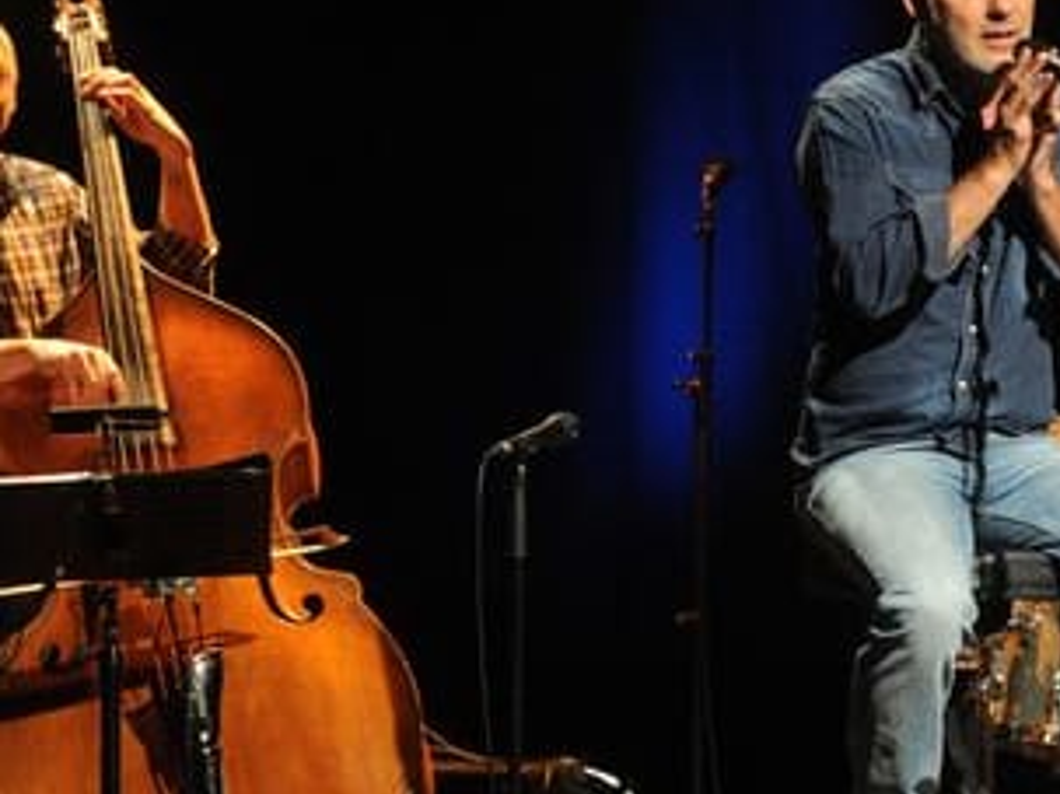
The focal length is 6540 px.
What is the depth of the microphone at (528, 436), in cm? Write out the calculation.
Edge pixels: (486, 455), (580, 420)
True size across the line of sight ≈ 20.4 cm
Size in the image = sqrt((580 - 486)^2 + (455 - 420)^2) = 100 px
Depth = focal length * true size / size in the image = 6540 * 20.4 / 100 = 1334.2 cm
